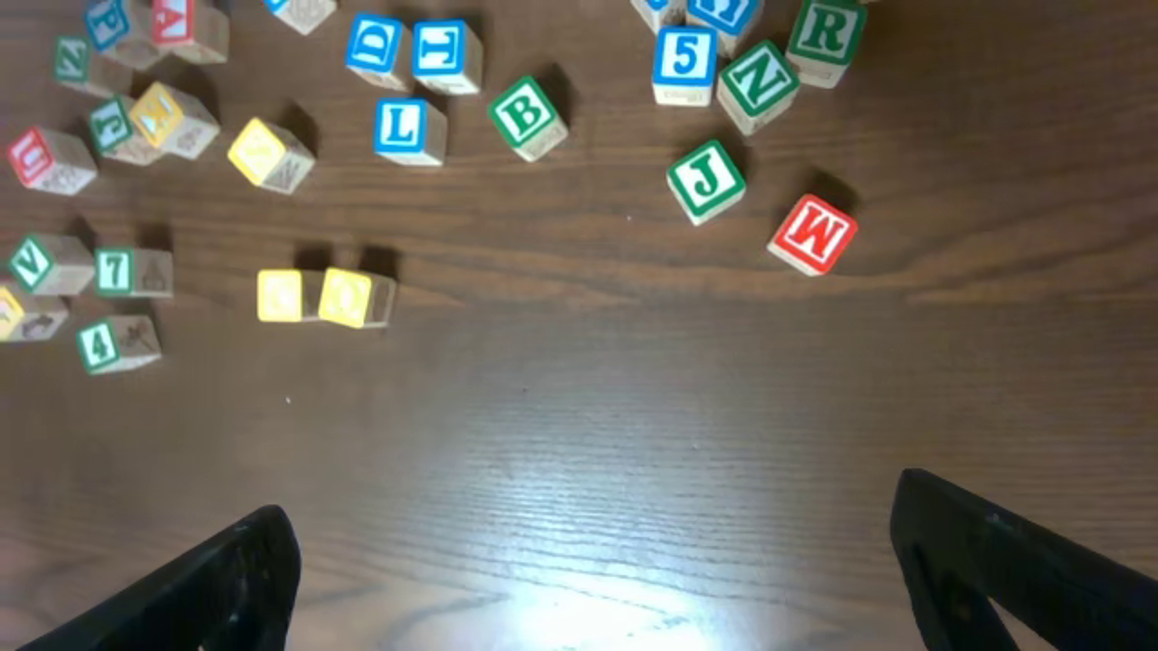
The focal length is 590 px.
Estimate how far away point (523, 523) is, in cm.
35.3
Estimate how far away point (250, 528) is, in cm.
8.5
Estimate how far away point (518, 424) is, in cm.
35.2
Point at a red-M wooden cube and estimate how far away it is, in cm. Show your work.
Position in the image: (809, 232)
Edges: (792, 267), (832, 207)
Size in the image = sqrt((832 - 792)^2 + (267 - 207)^2) = 72 px
True size: about 3.4 cm
Depth = focal length * true size / size in the image = 590 * 3.4 / 72 = 27.9 cm
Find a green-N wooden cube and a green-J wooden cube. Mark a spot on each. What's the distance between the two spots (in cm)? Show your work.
Green-N wooden cube: at (755, 82), depth: about 28.9 cm
Green-J wooden cube: at (706, 179), depth: about 29.6 cm
Offset in the image plane: about 5.2 cm
Depth offset = 29.6 - 28.9 = 0.7 cm
Distance = sqrt(offset in the image plane^2 + depth offset^2) = sqrt(5.2^2 + 0.7^2) = 5.2 cm
